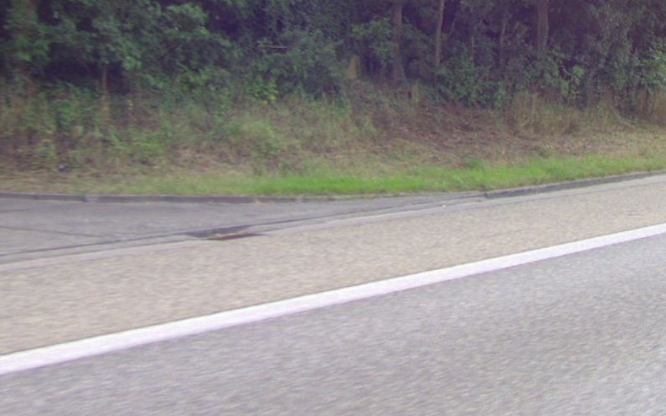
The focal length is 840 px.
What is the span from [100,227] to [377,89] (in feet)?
26.9

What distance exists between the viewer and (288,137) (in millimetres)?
12885

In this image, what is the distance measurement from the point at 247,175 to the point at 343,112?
11.1 ft

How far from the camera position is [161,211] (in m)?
9.48

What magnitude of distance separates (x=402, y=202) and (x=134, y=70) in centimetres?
506

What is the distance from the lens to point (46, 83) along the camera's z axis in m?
11.8

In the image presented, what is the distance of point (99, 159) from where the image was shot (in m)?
10.9

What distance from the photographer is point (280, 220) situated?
9.45 m

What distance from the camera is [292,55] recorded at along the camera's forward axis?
13897 mm

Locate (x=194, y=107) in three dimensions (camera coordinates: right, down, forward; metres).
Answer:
(-2.13, -1.49, 12.79)

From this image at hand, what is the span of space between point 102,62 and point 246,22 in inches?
162

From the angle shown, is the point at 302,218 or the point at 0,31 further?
the point at 0,31

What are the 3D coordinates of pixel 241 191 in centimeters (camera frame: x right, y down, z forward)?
(-113, -20, 1047)

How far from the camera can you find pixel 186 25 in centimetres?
1251

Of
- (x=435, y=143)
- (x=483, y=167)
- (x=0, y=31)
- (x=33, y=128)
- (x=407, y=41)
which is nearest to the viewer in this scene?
(x=33, y=128)

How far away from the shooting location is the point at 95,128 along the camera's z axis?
11.3 m

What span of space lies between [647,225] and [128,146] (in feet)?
21.5

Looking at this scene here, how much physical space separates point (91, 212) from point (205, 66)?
4933 mm

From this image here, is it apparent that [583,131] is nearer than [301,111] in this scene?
No

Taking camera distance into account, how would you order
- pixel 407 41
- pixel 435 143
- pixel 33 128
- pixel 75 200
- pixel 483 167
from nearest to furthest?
pixel 75 200 < pixel 33 128 < pixel 483 167 < pixel 435 143 < pixel 407 41

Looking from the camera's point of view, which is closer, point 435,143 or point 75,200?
point 75,200

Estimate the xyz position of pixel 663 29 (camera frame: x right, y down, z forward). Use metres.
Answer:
(9.33, -4.82, 23.28)

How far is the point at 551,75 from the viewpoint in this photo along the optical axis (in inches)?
724
